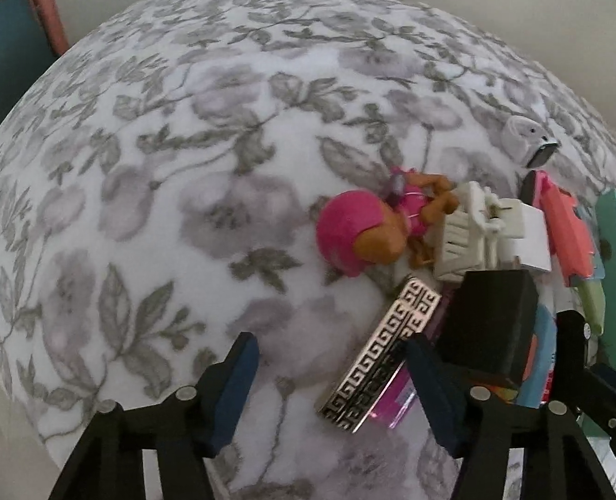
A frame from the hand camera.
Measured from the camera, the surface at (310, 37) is 9.0 inches away.
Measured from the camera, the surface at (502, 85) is 8.2 inches away.
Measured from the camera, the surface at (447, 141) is 7.1 inches away.
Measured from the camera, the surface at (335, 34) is 9.2 inches away.
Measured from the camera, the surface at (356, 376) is 4.4 inches away.
